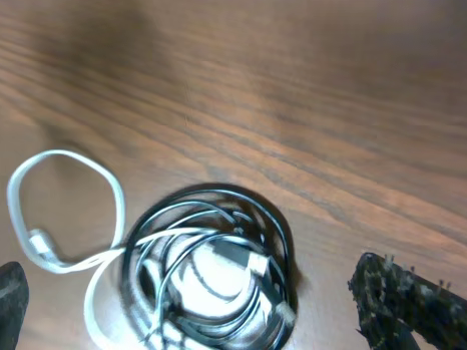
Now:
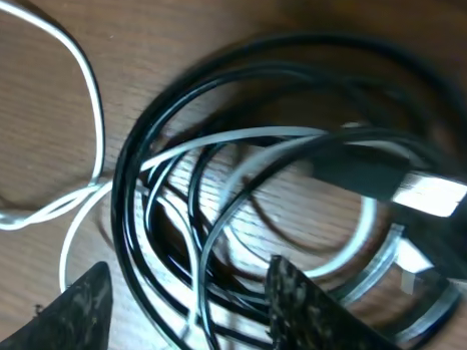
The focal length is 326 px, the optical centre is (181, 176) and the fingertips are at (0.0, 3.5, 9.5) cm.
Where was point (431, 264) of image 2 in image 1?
[271, 304]
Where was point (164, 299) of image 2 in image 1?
[142, 319]
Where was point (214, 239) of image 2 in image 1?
[167, 280]
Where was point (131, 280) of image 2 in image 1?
[127, 307]
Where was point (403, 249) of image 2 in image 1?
[261, 297]
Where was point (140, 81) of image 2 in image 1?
[143, 200]
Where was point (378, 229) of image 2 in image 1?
[252, 288]
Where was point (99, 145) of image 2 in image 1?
[118, 230]
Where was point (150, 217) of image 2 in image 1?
[139, 271]
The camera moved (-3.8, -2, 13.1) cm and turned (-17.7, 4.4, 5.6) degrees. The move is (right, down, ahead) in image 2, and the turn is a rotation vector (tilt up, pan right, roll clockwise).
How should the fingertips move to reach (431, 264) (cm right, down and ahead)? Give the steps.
Same point in image 1: (271, 304)
Lens distortion: small
Corrected for the turn = (271, 304) rotated by (17.7, -4.4, -5.6) degrees = (246, 189)
Parallax in x = 246 - 431 = -185 px
Pixels from centre = 246 - 181 = 65 px
Depth = (focal length · move right - pixels from centre · move ahead) / parallax = (326 · (-3.8) - 65 · 13.1) / (-185) = (-1238.8 - 851.5) / (-185) = -2090.3 / (-185) = 11.3 cm
Right of the camera = (x - centre x) · depth / focal length = (431 - 181) · 11.3 / 326 = 8.7 cm
Down from the camera = (y - centre y) · depth / focal length = (264 - 176) · 11.3 / 326 = 3.1 cm
Offset = (right, down, depth) - fingertips = (8.7, 3.1, 11.3) - (0.0, 3.5, 9.5) = (8.7, -0.4, 1.8) cm
Between the fingers? no
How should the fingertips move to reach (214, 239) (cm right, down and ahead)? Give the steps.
Same point in image 1: (167, 280)
Lens distortion: small
Corrected for the turn = (167, 280) rotated by (17.7, -4.4, -5.6) degrees = (148, 178)
Parallax in x = 148 - 214 = -66 px
Pixels from centre = 148 - 181 = -33 px
Depth = (focal length · move right - pixels from centre · move ahead) / parallax = (326 · (-3.8) - (-33) · 13.1) / (-66) = (-1238.8 - (-432.3)) / (-66) = -806.5 / (-66) = 12.2 cm
Right of the camera = (x - centre x) · depth / focal length = (214 - 181) · 12.2 / 326 = 1.2 cm
Down from the camera = (y - centre y) · depth / focal length = (239 - 176) · 12.2 / 326 = 2.4 cm
Offset = (right, down, depth) - fingertips = (1.2, 2.4, 12.2) - (0.0, 3.5, 9.5) = (1.2, -1.1, 2.7) cm
Between the fingers? no
